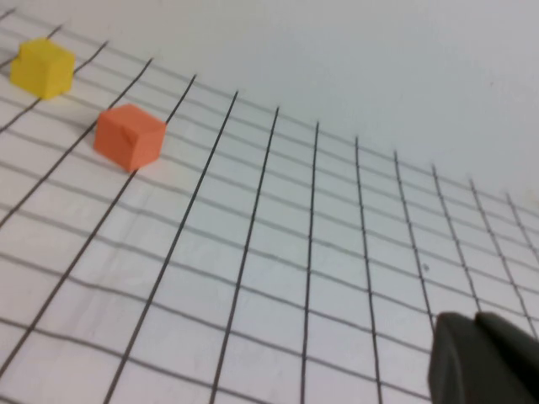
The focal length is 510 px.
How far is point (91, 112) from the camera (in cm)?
36.1
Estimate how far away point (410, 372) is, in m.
0.286
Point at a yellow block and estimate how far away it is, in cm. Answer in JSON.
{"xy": [42, 69], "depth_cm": 34.2}
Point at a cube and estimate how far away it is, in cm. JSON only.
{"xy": [130, 136], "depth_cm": 31.5}
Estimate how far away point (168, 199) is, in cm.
32.0
